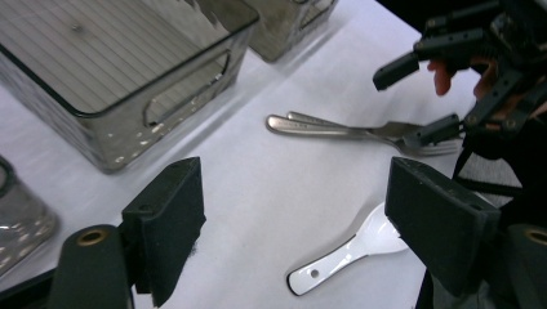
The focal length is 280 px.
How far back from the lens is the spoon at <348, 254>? It's about 0.221 metres away.
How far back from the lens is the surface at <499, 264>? It's about 0.061 metres away.
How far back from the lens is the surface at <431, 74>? It's about 0.412 metres away.
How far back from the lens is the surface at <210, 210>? It's about 0.214 metres away.
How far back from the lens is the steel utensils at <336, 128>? It's about 0.288 metres away.
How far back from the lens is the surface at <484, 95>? It's about 0.206 metres away.
